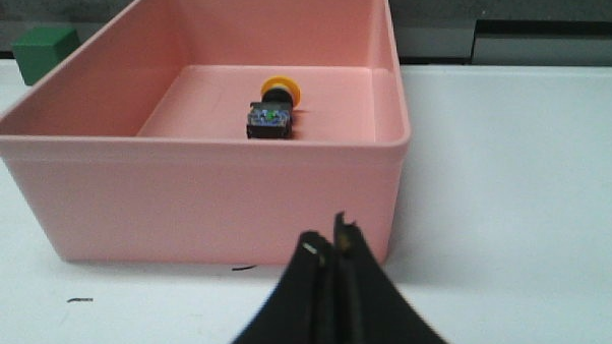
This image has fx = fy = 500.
The Euclidean distance from the gripper fingertips to the pink bin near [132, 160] is 19.6 cm.
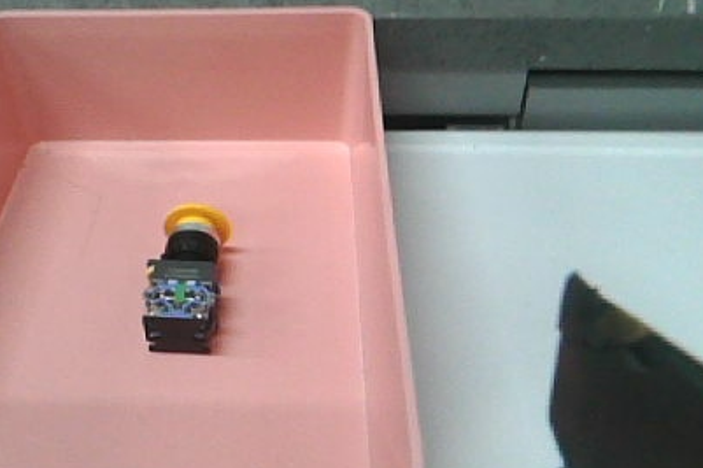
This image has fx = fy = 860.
The Euclidean distance from the gripper fingertips to the pink bin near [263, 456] is 30.4 cm.
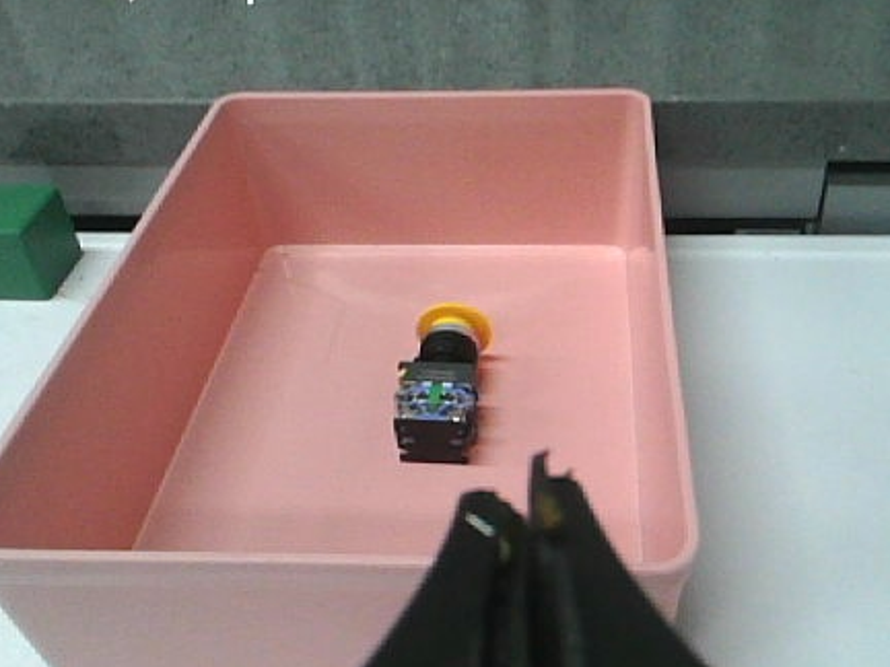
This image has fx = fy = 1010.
The Euclidean distance from the gripper fingertips to the pink bin near [196, 521] is 36.5 cm.
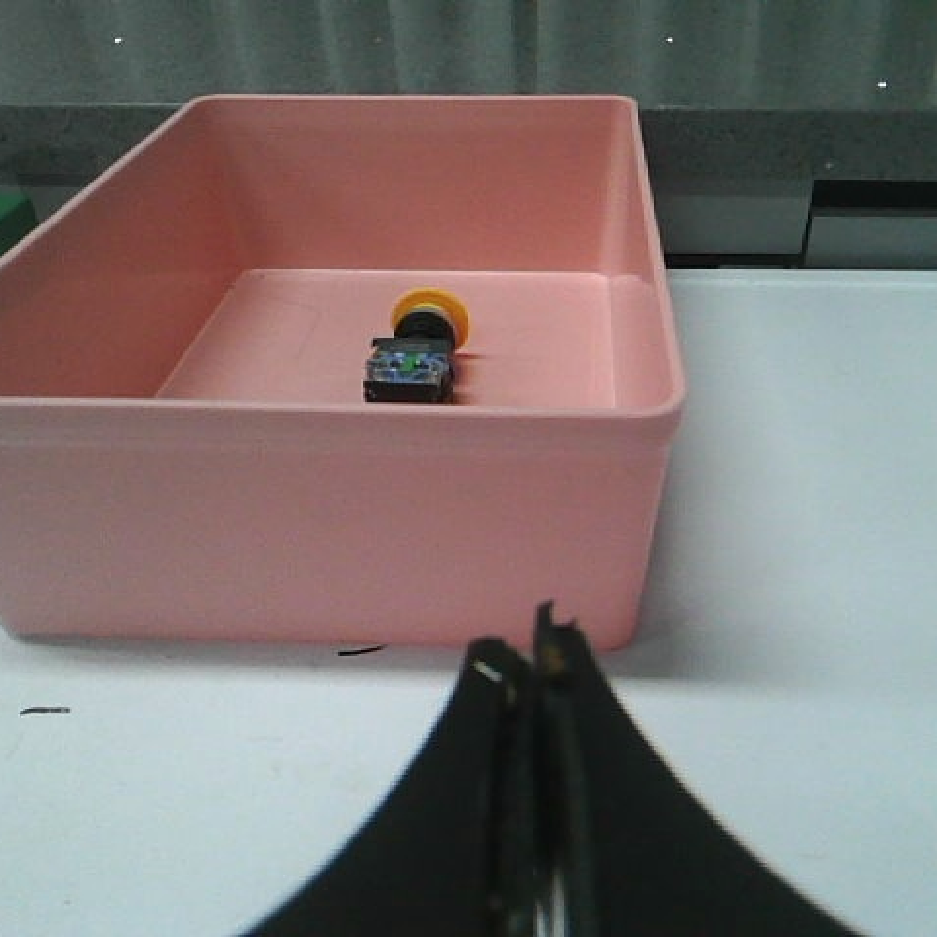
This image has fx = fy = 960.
The Euclidean distance from the gripper fingertips to the pink bin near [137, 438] is 19.2 cm.
